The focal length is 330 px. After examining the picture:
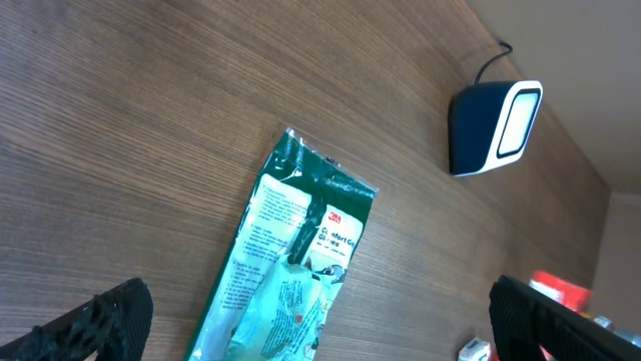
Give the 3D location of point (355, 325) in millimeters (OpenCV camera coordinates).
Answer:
(38, 162, 366)

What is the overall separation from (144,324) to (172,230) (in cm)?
17.3

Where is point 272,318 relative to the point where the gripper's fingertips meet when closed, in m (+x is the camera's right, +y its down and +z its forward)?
(-0.038, 0.075, 0.163)

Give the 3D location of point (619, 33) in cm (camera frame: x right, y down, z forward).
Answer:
(39.7, -19.7, 42.9)

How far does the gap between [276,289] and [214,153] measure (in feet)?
0.396

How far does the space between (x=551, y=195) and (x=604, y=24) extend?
0.331m

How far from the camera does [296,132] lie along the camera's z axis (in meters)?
0.308

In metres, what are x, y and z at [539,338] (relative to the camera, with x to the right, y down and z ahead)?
(0.049, 0.035, 0.073)

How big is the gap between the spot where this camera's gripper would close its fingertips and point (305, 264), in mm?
218

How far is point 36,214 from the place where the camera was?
0.672 ft

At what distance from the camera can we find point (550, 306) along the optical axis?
73mm

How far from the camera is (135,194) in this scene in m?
0.236

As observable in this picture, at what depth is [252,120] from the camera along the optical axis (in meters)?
0.282

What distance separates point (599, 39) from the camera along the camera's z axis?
447mm

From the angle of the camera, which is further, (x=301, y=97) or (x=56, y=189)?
(x=301, y=97)

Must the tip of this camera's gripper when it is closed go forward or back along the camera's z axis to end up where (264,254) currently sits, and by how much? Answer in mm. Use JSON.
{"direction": "forward", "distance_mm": 185}

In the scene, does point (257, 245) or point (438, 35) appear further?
point (438, 35)

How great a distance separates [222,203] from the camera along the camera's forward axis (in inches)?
10.71

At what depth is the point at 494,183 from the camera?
1.695 ft

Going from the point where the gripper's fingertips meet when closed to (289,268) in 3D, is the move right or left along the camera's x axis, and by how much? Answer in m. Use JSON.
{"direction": "left", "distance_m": 0.025}

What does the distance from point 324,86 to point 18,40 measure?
0.225 metres

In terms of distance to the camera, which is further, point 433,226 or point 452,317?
point 452,317

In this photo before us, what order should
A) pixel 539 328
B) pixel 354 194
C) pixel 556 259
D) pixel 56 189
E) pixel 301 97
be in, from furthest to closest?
pixel 556 259 → pixel 354 194 → pixel 301 97 → pixel 56 189 → pixel 539 328

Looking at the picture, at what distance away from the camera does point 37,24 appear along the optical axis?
200 mm

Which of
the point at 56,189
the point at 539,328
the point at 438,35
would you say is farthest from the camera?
the point at 438,35

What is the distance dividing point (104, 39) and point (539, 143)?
2.196ft

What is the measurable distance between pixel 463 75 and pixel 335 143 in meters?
0.245
